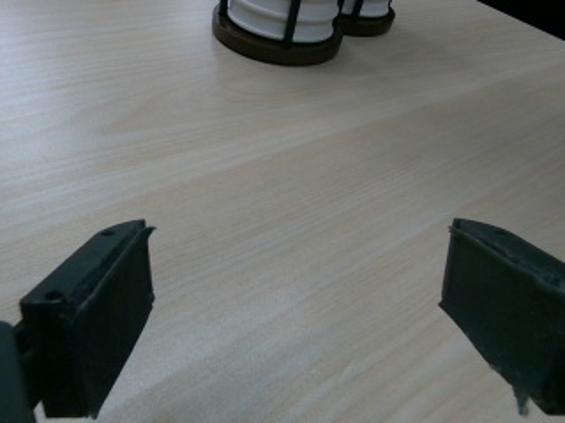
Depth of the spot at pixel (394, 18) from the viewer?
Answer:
about 40.5 cm
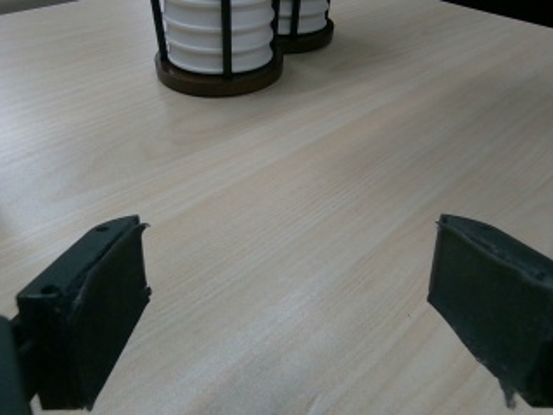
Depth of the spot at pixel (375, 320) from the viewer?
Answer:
about 15.5 cm
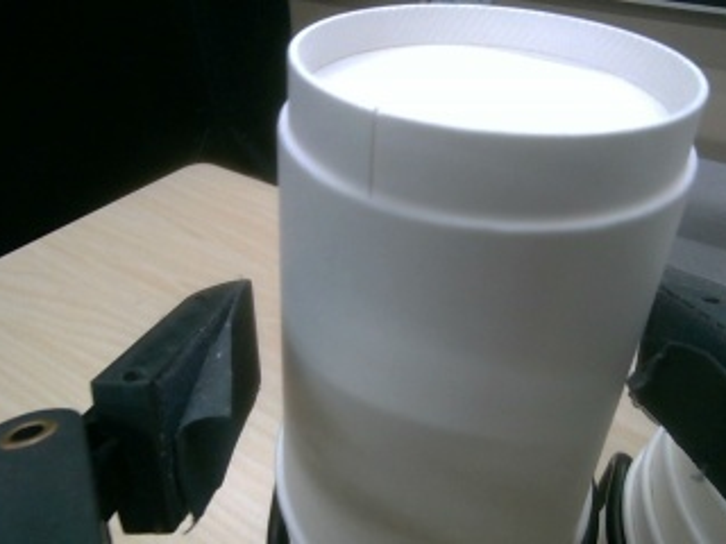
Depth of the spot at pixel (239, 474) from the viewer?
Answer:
about 29.8 cm
